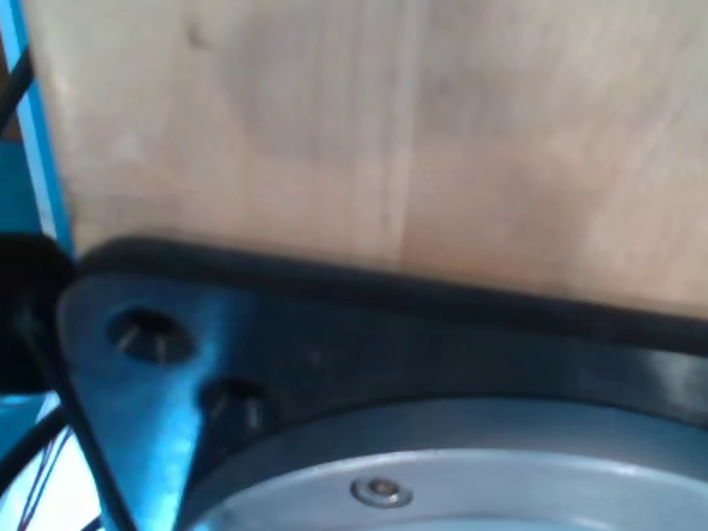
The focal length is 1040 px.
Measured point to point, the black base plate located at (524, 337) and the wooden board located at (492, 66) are 36 millimetres apart.
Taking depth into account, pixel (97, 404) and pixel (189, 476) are 18 millimetres apart.
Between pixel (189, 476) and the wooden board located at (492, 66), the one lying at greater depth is pixel (189, 476).
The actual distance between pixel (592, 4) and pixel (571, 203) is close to 25 millimetres.
